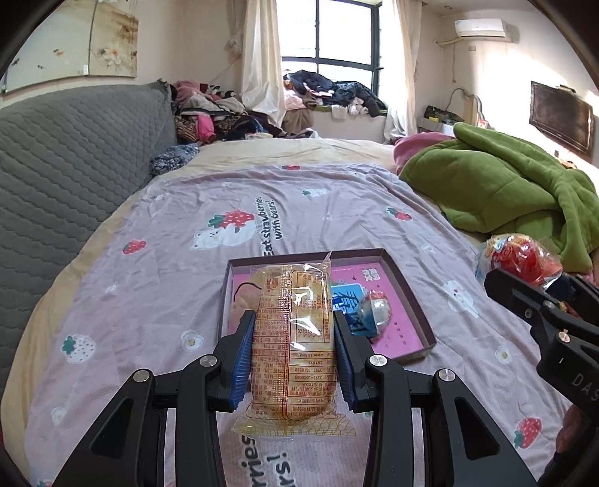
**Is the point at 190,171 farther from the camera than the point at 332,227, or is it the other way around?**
The point at 190,171 is deeper.

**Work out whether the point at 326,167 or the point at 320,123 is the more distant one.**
The point at 320,123 is more distant.

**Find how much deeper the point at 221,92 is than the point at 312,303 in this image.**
The gap is 1760 millimetres.

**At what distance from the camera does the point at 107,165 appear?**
Roughly 651 millimetres.

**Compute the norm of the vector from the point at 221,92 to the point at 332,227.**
My estimate is 2283 millimetres.

